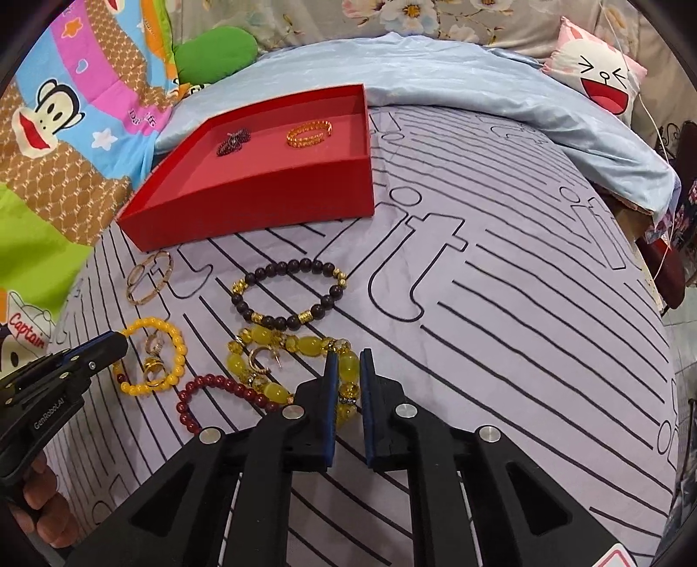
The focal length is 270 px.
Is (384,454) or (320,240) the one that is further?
(320,240)

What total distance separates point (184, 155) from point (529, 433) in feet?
1.431

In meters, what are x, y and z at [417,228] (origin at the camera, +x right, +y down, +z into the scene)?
(0.048, -0.046, 0.185)

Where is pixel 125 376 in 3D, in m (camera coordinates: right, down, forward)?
(-0.176, 0.065, 0.150)

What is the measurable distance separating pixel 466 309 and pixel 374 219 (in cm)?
9.4

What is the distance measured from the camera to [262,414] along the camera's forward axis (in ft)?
0.429

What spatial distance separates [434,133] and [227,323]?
29.3 cm

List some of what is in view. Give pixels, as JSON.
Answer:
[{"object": "translucent yellow bracelet", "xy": [261, 338]}]

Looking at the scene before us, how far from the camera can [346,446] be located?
0.385ft

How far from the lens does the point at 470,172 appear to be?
0.710ft

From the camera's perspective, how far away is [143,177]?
1.178 ft

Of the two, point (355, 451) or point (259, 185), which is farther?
point (259, 185)

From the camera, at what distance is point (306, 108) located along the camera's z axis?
1.022ft

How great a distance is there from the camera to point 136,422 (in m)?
0.129

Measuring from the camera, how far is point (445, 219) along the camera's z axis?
18.7 cm

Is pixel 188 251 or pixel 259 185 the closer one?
pixel 259 185

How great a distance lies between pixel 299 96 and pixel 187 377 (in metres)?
0.360

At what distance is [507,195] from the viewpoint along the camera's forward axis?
19.5 cm
